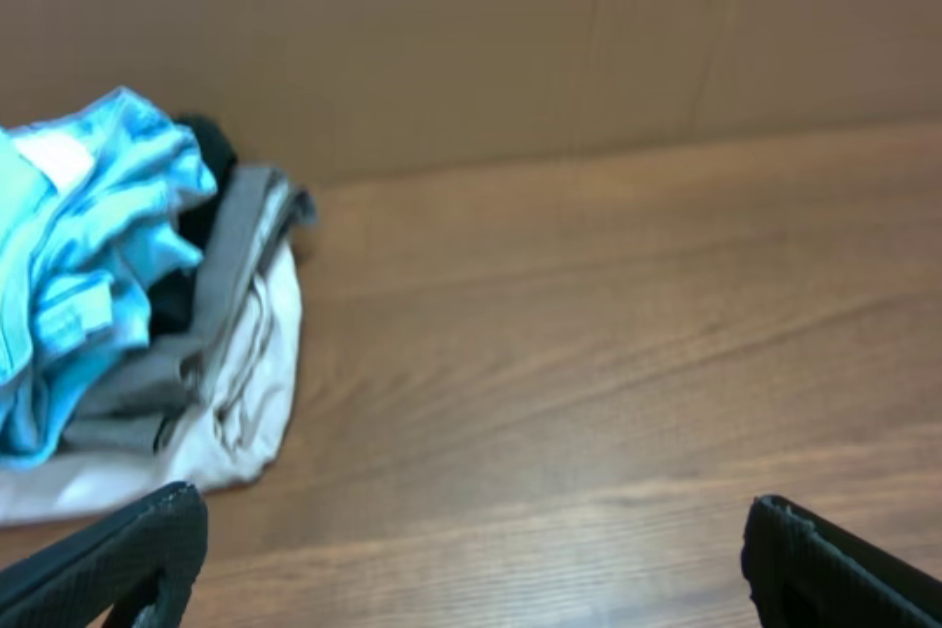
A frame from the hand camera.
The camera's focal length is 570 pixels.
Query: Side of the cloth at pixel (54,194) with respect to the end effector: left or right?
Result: left
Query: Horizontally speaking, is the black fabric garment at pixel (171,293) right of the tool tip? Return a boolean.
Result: false
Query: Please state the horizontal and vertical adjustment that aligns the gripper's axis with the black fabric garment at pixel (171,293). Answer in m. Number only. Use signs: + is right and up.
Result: (-0.189, -0.069)
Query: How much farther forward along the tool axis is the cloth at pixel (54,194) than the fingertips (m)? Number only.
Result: 0.219
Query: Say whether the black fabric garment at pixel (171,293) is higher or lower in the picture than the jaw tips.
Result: higher
